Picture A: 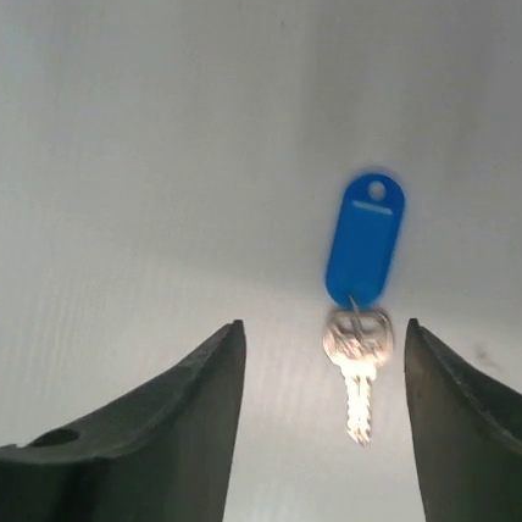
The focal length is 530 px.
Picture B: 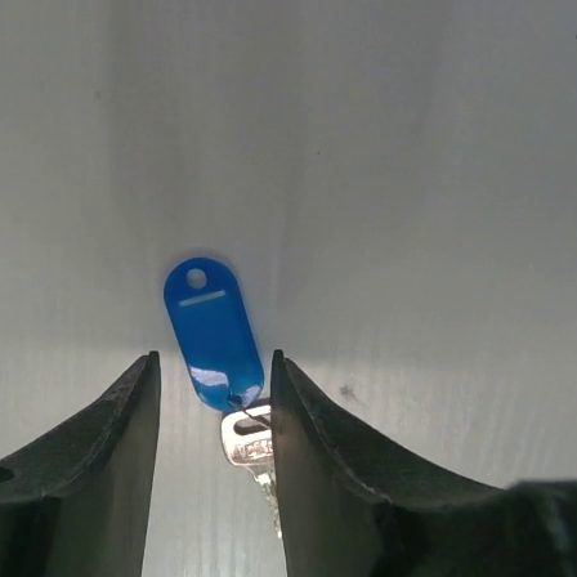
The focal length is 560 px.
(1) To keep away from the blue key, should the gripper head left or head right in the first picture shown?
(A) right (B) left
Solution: B
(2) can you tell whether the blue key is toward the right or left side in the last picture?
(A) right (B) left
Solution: B
